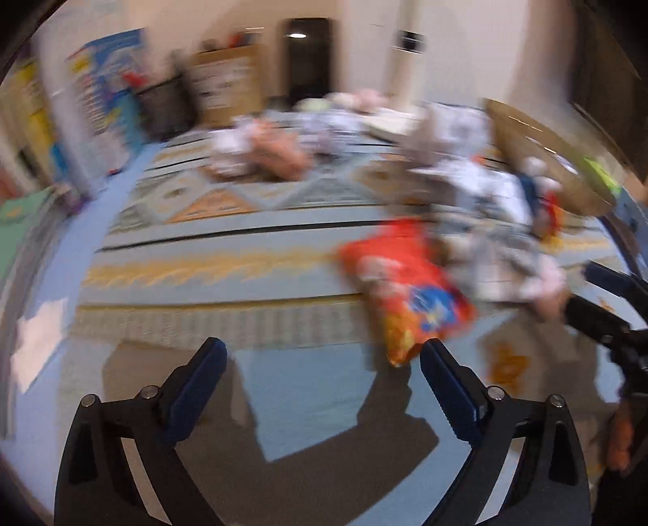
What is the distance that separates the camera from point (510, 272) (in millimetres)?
122

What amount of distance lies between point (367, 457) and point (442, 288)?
0.316 ft

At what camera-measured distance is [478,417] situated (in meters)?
0.054

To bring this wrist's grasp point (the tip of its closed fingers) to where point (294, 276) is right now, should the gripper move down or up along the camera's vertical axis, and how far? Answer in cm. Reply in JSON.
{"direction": "up", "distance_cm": 3.1}

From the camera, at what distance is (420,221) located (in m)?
0.181

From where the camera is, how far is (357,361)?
124 millimetres

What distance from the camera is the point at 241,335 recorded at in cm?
13.1

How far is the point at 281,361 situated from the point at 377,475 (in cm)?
7.9

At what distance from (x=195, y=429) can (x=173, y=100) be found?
15.54 inches

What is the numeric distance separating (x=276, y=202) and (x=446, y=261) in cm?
13.6

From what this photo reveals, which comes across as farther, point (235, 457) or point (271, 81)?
point (271, 81)

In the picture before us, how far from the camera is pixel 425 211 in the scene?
0.635ft

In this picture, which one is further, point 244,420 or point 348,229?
point 348,229

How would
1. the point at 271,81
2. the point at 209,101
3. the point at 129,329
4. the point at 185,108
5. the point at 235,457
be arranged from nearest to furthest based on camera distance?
1. the point at 235,457
2. the point at 129,329
3. the point at 209,101
4. the point at 185,108
5. the point at 271,81

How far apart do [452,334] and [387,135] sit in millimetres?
234

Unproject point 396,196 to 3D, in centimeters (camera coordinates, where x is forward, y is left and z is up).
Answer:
(20.3, -6.6, 6.5)

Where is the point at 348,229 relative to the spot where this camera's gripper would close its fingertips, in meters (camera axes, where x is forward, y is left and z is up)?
(0.048, -0.020, 0.064)

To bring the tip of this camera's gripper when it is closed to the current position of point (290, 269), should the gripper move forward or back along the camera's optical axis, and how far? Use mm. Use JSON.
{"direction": "forward", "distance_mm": 27}

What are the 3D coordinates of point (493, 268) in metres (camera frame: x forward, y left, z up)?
(0.118, -0.099, 0.001)

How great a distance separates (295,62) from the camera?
265 millimetres

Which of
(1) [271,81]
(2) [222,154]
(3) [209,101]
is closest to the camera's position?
(2) [222,154]

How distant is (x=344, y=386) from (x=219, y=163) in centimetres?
20.4

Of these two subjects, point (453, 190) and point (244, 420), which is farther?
point (453, 190)

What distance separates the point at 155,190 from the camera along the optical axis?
8.35 inches

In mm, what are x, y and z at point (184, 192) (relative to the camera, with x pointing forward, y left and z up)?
(207, 132, 75)

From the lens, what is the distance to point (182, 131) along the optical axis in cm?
29.6

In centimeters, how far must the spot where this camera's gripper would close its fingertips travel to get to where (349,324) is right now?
1.8
